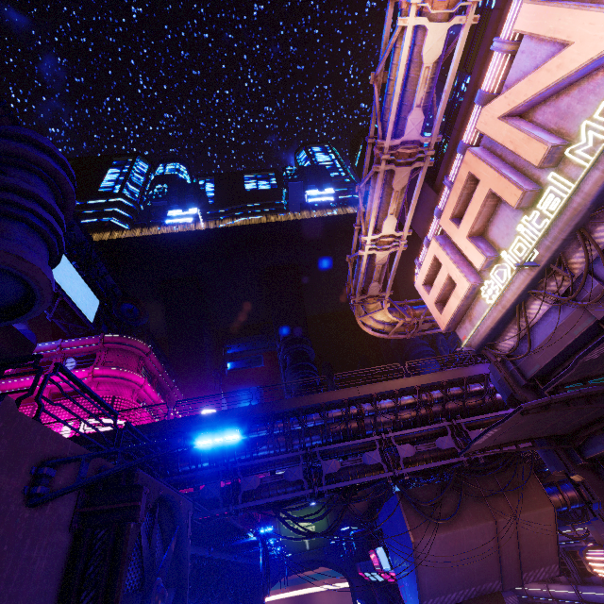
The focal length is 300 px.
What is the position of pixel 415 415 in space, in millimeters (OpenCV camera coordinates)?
(7937, 7937, 21078)

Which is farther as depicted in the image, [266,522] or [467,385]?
[266,522]

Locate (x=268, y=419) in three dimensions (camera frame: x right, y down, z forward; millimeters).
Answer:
(-2236, 7842, 20156)

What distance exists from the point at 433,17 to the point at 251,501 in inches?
966

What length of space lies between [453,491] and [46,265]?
2560 centimetres

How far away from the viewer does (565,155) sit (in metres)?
8.64

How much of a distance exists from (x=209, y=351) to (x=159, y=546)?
2810 inches

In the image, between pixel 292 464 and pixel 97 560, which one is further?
pixel 292 464

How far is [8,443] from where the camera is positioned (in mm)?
4465

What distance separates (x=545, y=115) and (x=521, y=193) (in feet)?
7.47

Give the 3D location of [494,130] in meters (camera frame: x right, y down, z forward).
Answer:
(6.48, -5.78, 10.19)

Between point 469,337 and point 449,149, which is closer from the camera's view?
point 469,337

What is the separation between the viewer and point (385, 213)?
16703 mm

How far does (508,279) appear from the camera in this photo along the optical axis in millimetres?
11180

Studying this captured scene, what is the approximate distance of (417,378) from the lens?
20.6 m

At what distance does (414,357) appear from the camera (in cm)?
6044

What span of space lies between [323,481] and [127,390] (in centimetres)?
2826

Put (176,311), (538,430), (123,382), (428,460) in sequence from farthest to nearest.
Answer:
1. (176,311)
2. (123,382)
3. (428,460)
4. (538,430)

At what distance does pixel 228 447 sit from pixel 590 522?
1759 cm

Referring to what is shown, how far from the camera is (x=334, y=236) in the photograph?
75312mm

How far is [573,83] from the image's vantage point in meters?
8.12

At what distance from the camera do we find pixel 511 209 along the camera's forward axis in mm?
10727

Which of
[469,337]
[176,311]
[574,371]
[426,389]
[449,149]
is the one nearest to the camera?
[574,371]
